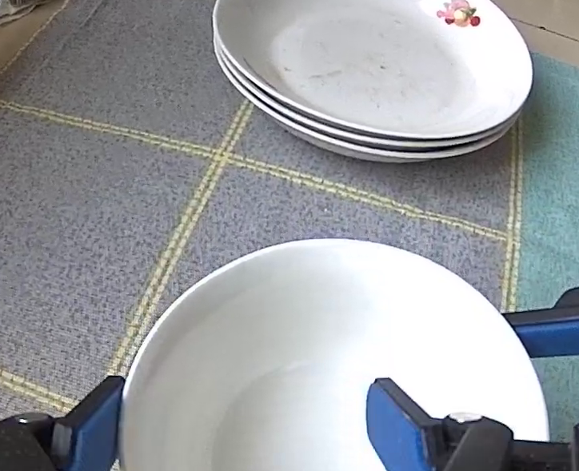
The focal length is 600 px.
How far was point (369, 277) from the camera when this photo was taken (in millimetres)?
163

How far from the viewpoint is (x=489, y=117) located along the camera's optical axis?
0.982ft

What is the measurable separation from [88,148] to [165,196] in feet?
0.182

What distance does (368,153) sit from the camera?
27.7 cm

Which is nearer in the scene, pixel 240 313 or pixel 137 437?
pixel 137 437

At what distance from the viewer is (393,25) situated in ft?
1.176

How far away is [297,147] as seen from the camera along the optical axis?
1.029 feet

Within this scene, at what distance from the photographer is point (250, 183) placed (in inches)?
11.67

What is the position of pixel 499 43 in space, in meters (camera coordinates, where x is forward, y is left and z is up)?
(0.331, -0.127, 0.115)

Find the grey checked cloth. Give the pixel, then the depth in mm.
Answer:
(69, 207), 278 mm

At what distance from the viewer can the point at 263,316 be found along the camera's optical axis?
0.162m

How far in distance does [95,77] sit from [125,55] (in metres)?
0.027

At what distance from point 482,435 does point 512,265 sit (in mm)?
202

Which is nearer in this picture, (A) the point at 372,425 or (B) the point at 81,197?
(A) the point at 372,425

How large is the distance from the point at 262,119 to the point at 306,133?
0.175 ft

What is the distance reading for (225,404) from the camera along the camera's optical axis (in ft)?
0.513

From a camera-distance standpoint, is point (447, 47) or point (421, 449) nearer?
point (421, 449)

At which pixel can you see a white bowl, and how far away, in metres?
[325,375], 0.166 metres

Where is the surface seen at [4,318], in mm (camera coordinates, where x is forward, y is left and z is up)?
(240, 125, -36)
